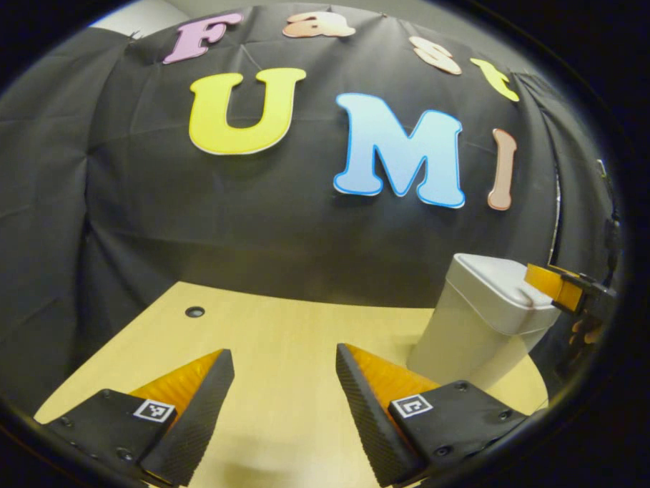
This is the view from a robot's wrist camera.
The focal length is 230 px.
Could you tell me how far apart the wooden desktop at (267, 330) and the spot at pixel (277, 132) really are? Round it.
0.59 m or so.

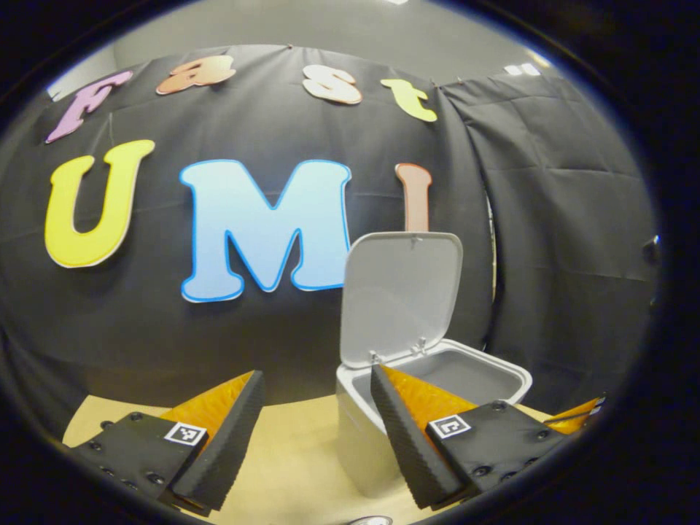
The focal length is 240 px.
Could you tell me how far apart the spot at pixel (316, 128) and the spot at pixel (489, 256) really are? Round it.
0.83 m or so.

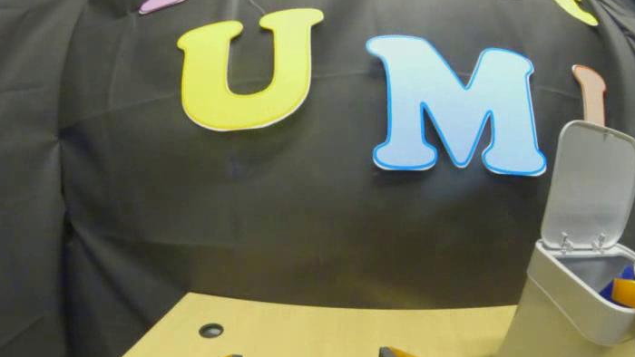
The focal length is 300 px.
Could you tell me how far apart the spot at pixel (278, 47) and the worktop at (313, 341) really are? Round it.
0.73 m or so.

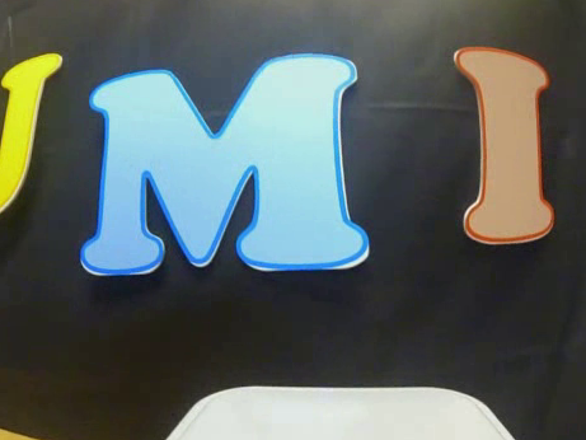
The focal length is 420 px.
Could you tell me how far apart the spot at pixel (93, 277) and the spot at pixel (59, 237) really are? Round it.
0.08 m or so.

